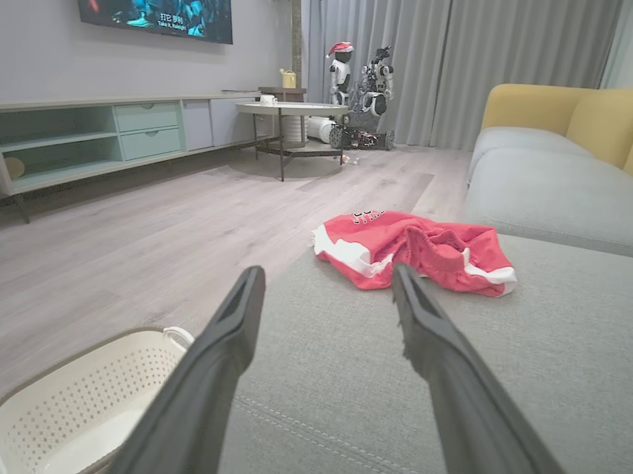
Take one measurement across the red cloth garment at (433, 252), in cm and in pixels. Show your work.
True size ≈ 25.5 cm
Edge pixels: (314, 246), (505, 257)
Apparent size = √((505 − 314)² + (257 − 246)²) = 191 px
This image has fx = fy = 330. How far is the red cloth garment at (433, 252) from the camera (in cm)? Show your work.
Distance = focal length × true size ÷ apparent size = 330 × 25.5 ÷ 191 = 44.1 cm
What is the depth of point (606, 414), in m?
0.253
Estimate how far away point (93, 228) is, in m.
1.415
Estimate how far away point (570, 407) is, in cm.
26.0
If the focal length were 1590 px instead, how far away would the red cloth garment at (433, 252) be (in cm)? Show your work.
Distance = focal length × true size ÷ apparent size = 1590 × 25.5 ÷ 191 = 212.3 cm
